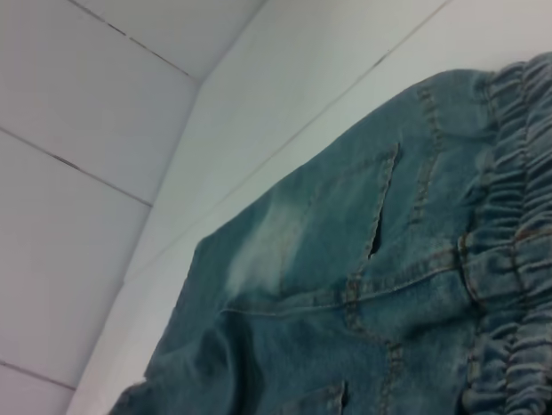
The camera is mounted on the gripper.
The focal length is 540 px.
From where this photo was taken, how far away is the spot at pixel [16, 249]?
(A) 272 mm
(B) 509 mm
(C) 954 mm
C
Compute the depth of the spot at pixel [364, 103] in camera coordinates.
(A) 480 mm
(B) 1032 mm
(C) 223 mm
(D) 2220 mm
A
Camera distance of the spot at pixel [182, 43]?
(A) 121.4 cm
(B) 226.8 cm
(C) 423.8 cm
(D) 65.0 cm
A
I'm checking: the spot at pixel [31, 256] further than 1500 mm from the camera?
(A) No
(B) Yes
A
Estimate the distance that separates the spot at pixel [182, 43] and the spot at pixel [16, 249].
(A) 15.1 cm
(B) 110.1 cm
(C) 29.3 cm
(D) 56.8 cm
D
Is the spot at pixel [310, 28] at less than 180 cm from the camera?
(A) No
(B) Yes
B
